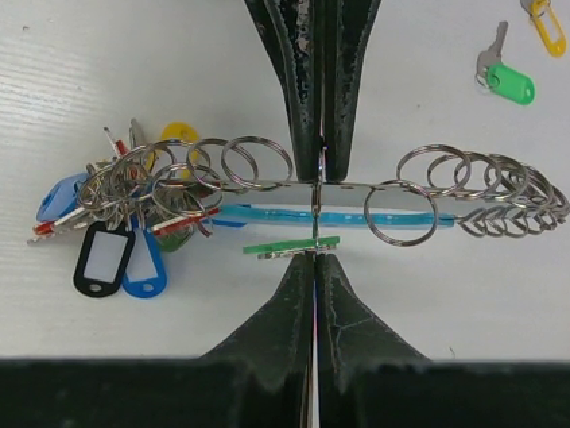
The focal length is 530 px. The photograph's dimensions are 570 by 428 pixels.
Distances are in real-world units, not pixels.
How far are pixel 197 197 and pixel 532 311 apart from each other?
306 millimetres

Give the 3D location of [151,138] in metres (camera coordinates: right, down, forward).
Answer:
(-0.070, -0.040, 0.283)

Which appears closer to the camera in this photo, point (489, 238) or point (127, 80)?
point (127, 80)

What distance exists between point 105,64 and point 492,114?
0.858 ft

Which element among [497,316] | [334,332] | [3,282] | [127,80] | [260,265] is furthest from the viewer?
[497,316]

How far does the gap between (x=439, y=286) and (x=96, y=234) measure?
0.708 ft

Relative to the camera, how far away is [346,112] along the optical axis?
5.16 inches

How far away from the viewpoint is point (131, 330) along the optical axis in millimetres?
274

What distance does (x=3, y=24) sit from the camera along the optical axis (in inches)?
10.29

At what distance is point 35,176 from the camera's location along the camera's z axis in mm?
263

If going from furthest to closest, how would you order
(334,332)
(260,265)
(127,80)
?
(260,265), (127,80), (334,332)

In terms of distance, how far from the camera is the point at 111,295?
272 mm

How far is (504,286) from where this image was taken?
0.366 m

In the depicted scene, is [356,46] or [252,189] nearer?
[356,46]

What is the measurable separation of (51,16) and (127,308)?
15.1cm

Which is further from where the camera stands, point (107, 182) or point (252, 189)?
point (107, 182)

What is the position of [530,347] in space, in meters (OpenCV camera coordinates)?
(0.179, 0.097, 0.371)

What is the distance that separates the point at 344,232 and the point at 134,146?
0.430ft

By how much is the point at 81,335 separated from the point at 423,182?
22.3cm

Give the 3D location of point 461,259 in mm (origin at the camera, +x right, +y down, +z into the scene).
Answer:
(121, 31, 353)

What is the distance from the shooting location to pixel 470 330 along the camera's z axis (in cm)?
35.3

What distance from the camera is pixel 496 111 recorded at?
0.373 m

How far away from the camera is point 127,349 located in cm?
27.3
